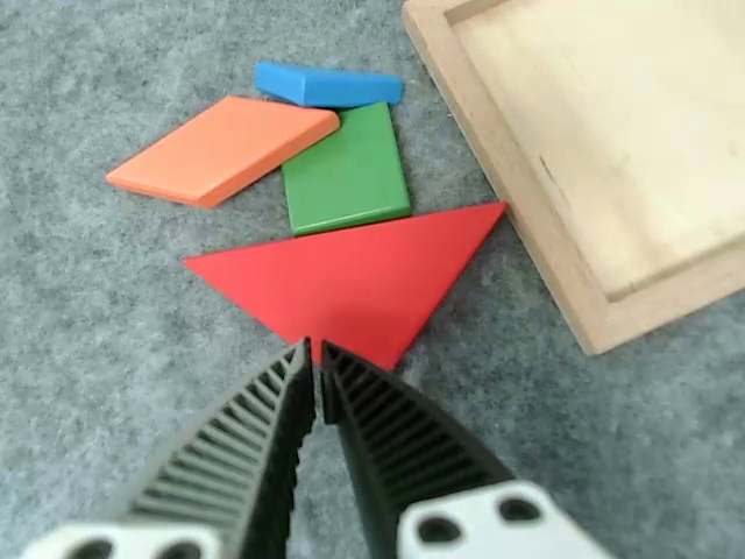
How wide does the hand have to open to take the green square near (345,183)? Use metres. Leave out the unit.
=> 0.036
